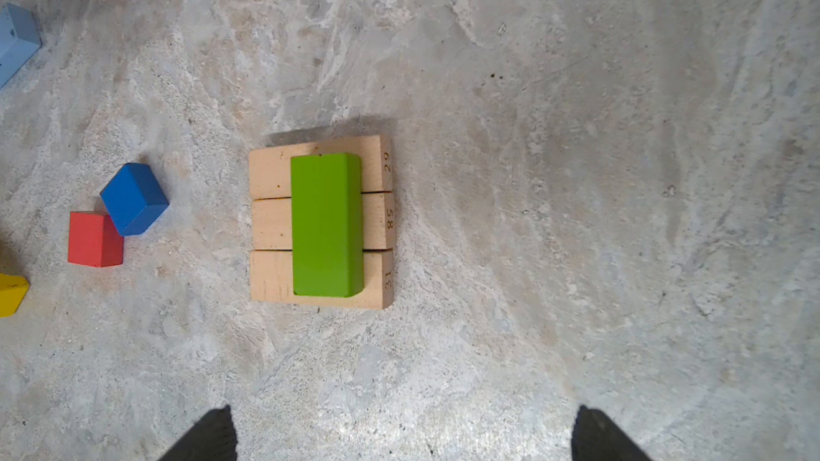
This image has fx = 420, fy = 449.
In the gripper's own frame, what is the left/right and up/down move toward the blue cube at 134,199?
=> 15.4cm left, 2.4cm down
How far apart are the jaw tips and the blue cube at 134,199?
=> 22.2cm
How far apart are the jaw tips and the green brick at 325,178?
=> 11.4cm
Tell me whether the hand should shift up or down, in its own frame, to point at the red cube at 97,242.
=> down
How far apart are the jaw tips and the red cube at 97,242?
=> 24.7cm
